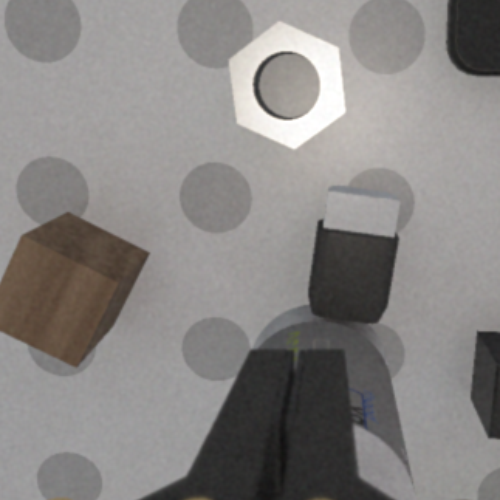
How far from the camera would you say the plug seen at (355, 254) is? 7.1 inches
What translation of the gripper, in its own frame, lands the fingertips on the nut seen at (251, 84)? left: 0.8 inches, up: 2.2 inches, forward: 2.9 inches
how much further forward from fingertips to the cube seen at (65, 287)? 2.3 inches
